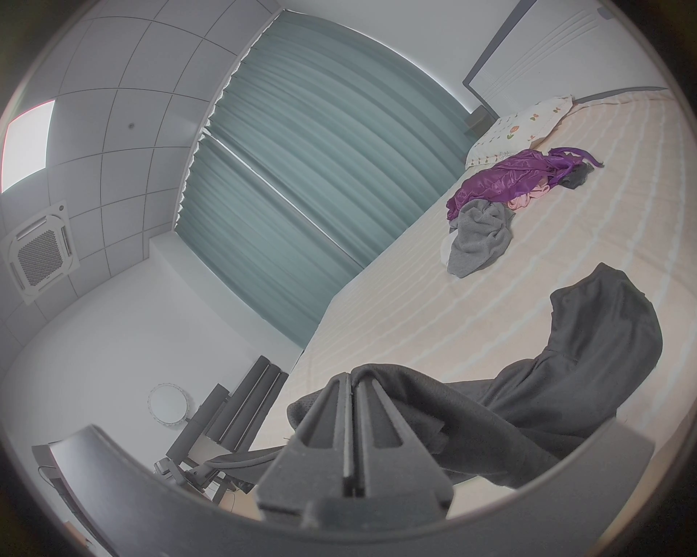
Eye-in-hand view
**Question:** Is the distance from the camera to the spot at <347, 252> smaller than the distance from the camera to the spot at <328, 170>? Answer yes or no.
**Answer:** no

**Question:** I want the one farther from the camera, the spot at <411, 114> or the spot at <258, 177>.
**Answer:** the spot at <258, 177>

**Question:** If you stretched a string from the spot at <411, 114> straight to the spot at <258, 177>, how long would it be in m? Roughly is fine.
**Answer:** roughly 1.5 metres

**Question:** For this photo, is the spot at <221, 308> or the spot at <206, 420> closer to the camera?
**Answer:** the spot at <206, 420>

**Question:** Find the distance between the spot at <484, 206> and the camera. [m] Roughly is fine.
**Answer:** roughly 0.4 metres

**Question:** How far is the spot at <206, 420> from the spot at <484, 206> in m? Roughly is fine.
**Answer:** roughly 2.6 metres

